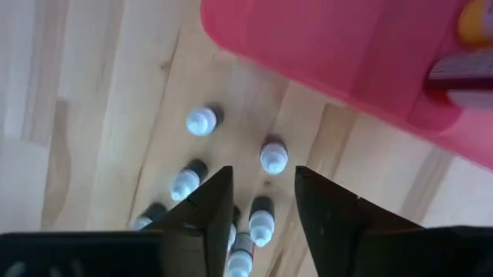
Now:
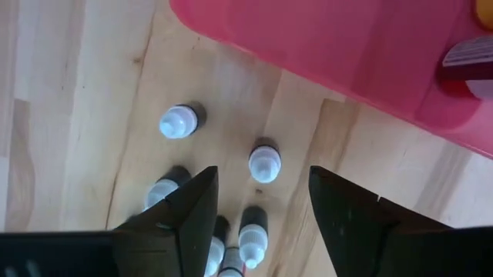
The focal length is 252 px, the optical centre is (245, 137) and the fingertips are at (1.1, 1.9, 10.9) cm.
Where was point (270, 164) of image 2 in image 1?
[279, 158]
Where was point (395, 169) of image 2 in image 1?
[388, 168]
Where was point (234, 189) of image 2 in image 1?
[246, 180]
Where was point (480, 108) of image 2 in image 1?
[462, 116]
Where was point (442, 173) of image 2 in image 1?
[429, 172]
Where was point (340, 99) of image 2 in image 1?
[341, 104]
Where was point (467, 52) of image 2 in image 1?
[450, 65]
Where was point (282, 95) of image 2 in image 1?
[290, 99]
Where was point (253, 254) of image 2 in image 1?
[262, 235]
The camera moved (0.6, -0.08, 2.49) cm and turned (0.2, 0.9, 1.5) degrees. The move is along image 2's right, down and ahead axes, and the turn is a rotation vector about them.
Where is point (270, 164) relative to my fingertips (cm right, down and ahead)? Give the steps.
Same point in image 1: (279, 158)
Lens distortion: small
Without the rotation = (279, 158) rotated by (-0.2, -0.9, -1.5) degrees = (276, 158)
Disparity in x = 276 − 270 = 6 px, too small to triangulate
Estimated depth ≈ 12.8 cm
Right of the camera = (x − centre x) × depth / focal length = (270 − 245) × 12.8 / 252 = 1.3 cm
Down from the camera = (y − centre y) × depth / focal length = (164 − 137) × 12.8 / 252 = 1.4 cm
Offset = (right, down, depth) − fingertips = (1.3, 1.4, 12.8) − (1.1, 1.9, 10.9) = (0.2, -0.5, 1.9) cm
Between the fingers? no
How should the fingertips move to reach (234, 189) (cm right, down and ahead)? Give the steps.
Same point in image 1: (246, 180)
Lens distortion: small
Without the rotation = (246, 180) rotated by (-0.2, -0.9, -1.5) degrees = (243, 181)
Disparity in x = 243 − 234 = 9 px, too small to triangulate
Estimated depth ≈ 17.7 cm
Right of the camera = (x − centre x) × depth / focal length = (234 − 245) × 17.7 / 252 = -0.8 cm
Down from the camera = (y − centre y) × depth / focal length = (189 − 137) × 17.7 / 252 = 3.7 cm
Offset = (right, down, depth) − fingertips = (-0.8, 3.7, 17.7) − (1.1, 1.9, 10.9) = (-1.9, 1.8, 6.8) cm
Between the fingers? no
